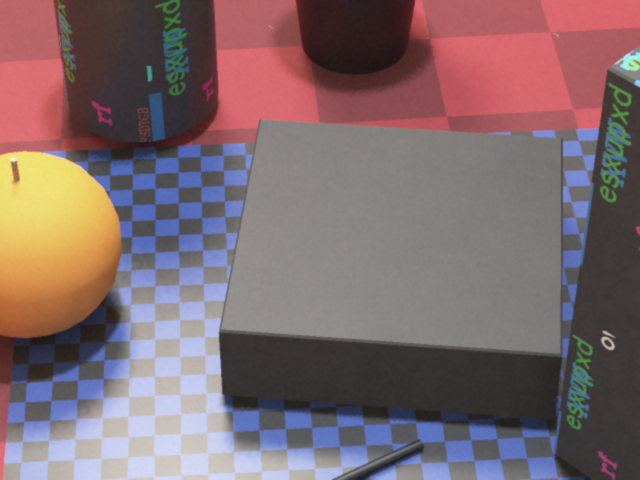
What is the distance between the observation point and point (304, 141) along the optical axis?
0.726m

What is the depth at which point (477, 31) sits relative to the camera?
0.840 metres

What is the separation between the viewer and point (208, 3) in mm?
750

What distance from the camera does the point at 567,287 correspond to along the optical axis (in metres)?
0.717

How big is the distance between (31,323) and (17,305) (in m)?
0.012

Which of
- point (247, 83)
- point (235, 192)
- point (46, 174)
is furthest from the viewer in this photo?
point (247, 83)

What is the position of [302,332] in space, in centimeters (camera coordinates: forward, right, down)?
(65.0, -0.6, 3.4)

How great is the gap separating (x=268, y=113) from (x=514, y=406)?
0.202 meters

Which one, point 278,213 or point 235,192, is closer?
point 278,213

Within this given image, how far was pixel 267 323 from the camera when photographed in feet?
2.142

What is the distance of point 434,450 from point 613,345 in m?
0.092

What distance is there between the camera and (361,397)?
0.668 meters

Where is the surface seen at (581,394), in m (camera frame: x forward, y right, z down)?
(0.624, 0.091, 0.054)

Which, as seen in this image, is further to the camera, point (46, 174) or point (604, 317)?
point (46, 174)

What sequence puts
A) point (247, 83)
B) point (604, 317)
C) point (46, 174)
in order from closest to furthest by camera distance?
point (604, 317), point (46, 174), point (247, 83)

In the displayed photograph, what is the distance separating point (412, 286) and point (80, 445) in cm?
13.6

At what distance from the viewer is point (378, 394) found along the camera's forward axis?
0.666 metres

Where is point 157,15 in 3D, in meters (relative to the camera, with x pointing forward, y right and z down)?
(0.728, -0.066, -0.091)

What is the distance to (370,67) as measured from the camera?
815 millimetres

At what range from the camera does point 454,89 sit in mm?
809

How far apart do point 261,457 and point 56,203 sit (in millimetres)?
120

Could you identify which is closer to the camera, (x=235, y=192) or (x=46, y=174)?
(x=46, y=174)
